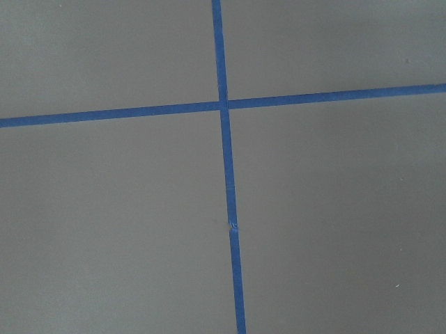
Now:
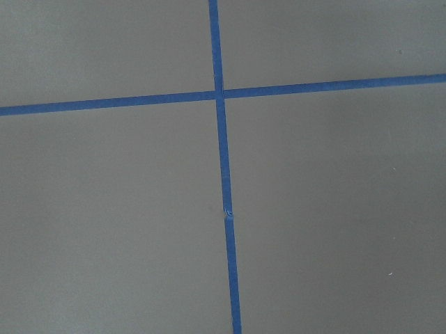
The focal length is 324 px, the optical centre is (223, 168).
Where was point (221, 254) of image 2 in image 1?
[226, 266]
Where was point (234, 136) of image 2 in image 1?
[239, 147]
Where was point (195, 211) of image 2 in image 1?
[199, 224]
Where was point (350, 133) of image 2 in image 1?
[357, 143]
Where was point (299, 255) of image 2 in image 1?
[305, 267]
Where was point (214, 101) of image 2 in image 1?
[218, 111]
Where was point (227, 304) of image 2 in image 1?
[232, 317]
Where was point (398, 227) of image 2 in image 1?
[404, 239]
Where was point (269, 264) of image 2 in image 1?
[274, 277]
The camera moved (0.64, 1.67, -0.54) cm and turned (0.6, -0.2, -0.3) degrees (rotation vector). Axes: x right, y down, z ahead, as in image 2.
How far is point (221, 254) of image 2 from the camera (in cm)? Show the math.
In image 1: (226, 266)
Lens distortion: small
Corrected for the turn = (226, 266) rotated by (-0.6, 0.2, 0.3) degrees = (227, 270)
Shift in y = 270 - 254 = 16 px
Pixels from centre = 270 - 168 = 102 px
Depth = (focal length * move down - pixels from centre * move ahead) / shift = (324 * 1.67 - 102 * (-0.54)) / 16 = (541.08 - (-55.08)) / 16 = 596.16 / 16 = 37.3 cm
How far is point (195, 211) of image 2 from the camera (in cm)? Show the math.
In image 1: (199, 224)
Lens distortion: small
Corrected for the turn = (199, 224) rotated by (-0.6, 0.2, 0.3) degrees = (200, 227)
Shift in y = 227 - 211 = 16 px
Pixels from centre = 227 - 168 = 59 px
Depth = (focal length * move down - pixels from centre * move ahead) / shift = (324 * 1.67 - 59 * (-0.54)) / 16 = (541.08 - (-31.86)) / 16 = 572.94 / 16 = 35.8 cm
